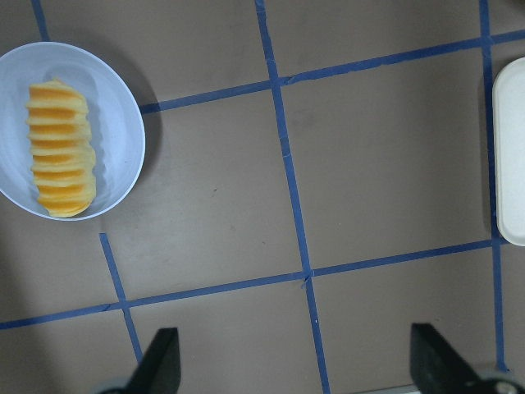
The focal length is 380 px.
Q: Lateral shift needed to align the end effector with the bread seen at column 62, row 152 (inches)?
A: About 9 inches left.
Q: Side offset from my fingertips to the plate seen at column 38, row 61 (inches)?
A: 10 inches left, approximately.
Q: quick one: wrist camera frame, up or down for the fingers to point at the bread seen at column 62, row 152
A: Direction: up.
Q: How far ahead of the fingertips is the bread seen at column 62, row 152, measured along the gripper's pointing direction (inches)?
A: Still 10 inches.
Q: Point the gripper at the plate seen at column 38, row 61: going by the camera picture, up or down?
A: Move the hand up.
